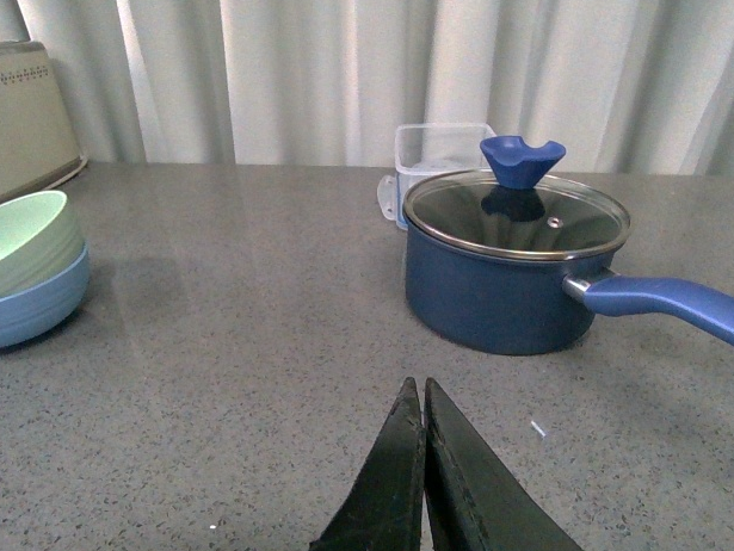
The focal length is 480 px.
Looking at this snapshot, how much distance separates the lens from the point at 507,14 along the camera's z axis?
0.65m

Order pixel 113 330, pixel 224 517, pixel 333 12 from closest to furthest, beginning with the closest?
1. pixel 224 517
2. pixel 113 330
3. pixel 333 12

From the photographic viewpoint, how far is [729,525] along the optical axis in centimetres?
24.1

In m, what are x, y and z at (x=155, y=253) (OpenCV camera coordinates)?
(-0.226, -0.023, 0.507)

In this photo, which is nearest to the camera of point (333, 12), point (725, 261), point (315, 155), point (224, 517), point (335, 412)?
point (224, 517)

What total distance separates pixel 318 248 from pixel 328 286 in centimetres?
8.3

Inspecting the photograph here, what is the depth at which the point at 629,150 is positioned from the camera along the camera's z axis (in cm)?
76.0

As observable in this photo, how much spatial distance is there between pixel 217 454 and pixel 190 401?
54 millimetres

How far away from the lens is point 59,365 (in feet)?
1.14

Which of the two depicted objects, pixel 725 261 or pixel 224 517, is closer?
pixel 224 517

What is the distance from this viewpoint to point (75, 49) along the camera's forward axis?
70.5 centimetres

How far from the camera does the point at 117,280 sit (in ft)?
1.49

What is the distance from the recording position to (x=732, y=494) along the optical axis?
256 mm

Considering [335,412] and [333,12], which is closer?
[335,412]

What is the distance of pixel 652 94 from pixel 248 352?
714 millimetres

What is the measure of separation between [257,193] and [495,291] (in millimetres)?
436

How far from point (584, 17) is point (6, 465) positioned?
765mm

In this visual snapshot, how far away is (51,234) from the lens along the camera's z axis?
1.144ft

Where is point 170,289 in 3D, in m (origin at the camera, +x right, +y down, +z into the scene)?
(-0.184, 0.013, 0.443)

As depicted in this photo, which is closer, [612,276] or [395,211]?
[612,276]

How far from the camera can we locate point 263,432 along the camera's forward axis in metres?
0.29

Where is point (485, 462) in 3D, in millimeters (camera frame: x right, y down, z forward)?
(18, 29, 73)

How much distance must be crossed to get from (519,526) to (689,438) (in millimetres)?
299
